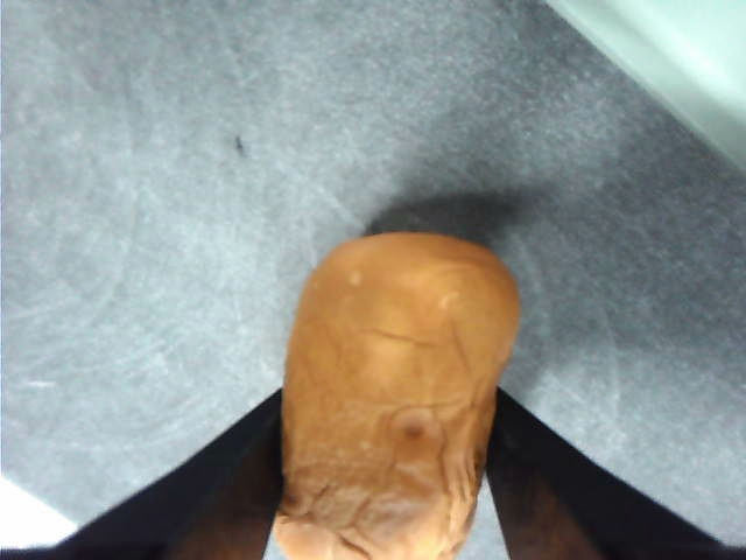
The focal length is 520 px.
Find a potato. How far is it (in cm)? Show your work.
Location: (396, 372)
Endpoints: (284, 389), (494, 408)
Size in pixels = √((494 - 284)² + (408 - 389)²) = 211 px
Physical size ≈ 4.2 cm
Distance = focal length · physical size / size in pixels = 520 · 4.2 / 211 = 10.4 cm
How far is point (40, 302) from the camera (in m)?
0.155
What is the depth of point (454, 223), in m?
0.134
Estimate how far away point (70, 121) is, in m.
0.137
